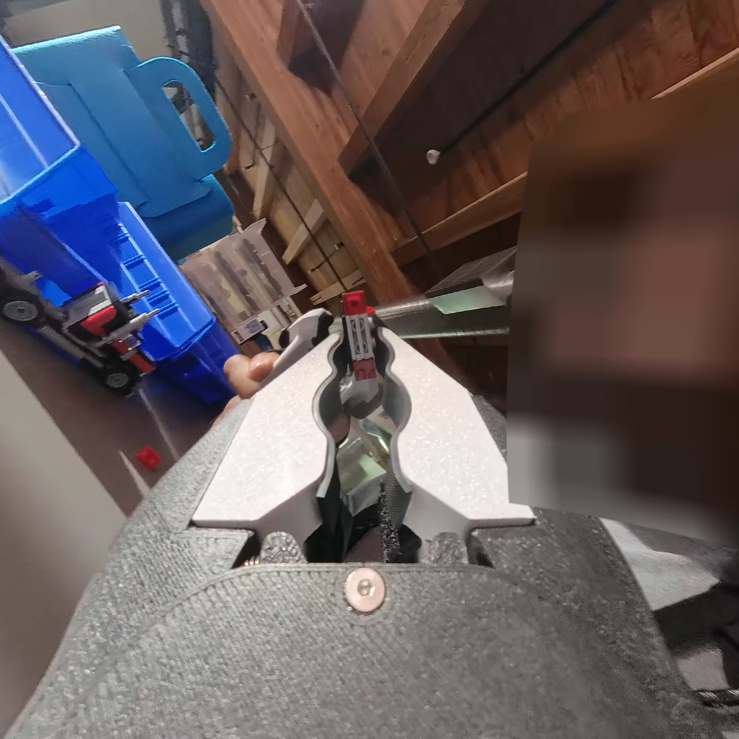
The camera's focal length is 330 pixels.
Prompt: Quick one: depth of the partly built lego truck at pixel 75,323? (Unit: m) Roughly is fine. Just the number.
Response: 0.2

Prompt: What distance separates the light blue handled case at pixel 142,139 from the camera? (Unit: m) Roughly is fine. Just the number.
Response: 0.6

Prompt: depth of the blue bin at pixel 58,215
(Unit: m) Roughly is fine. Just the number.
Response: 0.4

